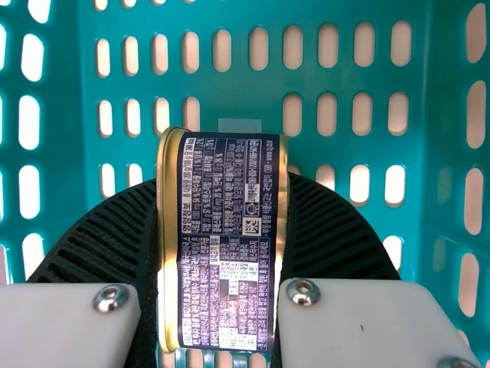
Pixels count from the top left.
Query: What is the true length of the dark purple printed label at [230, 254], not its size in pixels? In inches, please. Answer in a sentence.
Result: In the real world, the longest dimension of the dark purple printed label at [230, 254] is about 3.3in.
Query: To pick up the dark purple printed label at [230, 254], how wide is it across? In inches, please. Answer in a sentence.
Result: Side to side, the width of the dark purple printed label at [230, 254] is about 1.4in.
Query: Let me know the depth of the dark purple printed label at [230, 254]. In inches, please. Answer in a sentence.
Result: From where the picture was taken, the dark purple printed label at [230, 254] is about 4.4in away.
